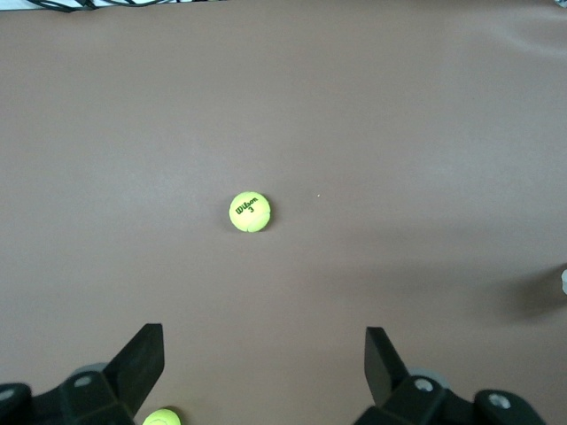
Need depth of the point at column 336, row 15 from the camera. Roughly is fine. 24 inches
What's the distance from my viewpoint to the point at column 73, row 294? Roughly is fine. 25 inches
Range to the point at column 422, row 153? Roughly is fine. 24 inches
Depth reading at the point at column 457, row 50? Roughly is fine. 24 inches
